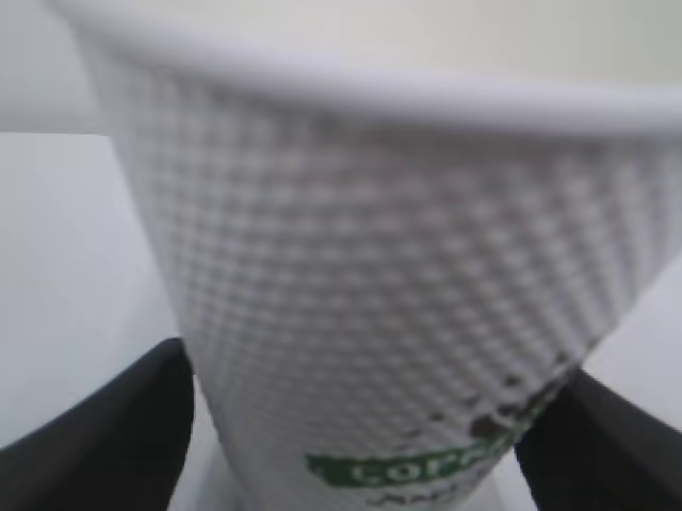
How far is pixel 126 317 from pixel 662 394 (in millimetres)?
161

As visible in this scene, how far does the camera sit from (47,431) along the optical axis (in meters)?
0.081

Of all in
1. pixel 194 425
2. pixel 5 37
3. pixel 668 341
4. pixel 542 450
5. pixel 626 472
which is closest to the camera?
pixel 626 472

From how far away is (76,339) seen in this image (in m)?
0.154

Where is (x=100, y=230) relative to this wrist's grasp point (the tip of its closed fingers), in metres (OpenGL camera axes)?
(-0.091, 0.035, -0.074)

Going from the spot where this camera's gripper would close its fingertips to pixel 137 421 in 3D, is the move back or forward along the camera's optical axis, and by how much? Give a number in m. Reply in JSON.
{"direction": "back", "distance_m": 0.029}

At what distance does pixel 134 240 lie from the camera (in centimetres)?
19.2

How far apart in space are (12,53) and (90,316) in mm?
162

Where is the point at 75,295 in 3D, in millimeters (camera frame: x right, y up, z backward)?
(-84, -18, -167)

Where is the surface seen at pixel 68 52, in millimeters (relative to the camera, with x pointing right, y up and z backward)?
(-130, 89, -252)

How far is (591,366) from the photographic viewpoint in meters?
0.162

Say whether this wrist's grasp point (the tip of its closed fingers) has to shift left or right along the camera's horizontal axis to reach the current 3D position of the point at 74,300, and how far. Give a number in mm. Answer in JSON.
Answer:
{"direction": "left", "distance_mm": 86}

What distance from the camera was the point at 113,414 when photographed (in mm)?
85

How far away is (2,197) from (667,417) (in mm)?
240

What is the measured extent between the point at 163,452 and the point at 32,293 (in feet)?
0.305

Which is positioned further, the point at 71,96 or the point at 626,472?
the point at 71,96

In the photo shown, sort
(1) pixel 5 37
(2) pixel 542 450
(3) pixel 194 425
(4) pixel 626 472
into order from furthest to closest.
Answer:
(1) pixel 5 37 > (3) pixel 194 425 > (2) pixel 542 450 > (4) pixel 626 472

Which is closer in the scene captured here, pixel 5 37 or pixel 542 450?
pixel 542 450

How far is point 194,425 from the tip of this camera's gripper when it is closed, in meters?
0.046

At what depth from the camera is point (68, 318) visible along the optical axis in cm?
16.0

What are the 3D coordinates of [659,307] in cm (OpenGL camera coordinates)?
(11.1, -2.4, -18.6)

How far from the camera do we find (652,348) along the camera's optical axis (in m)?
0.169

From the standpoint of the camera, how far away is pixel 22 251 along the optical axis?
0.596 feet

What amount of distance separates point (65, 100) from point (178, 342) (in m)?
0.206

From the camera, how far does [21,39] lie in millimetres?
246

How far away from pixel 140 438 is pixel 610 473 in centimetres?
7.6

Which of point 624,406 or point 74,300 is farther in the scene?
point 74,300
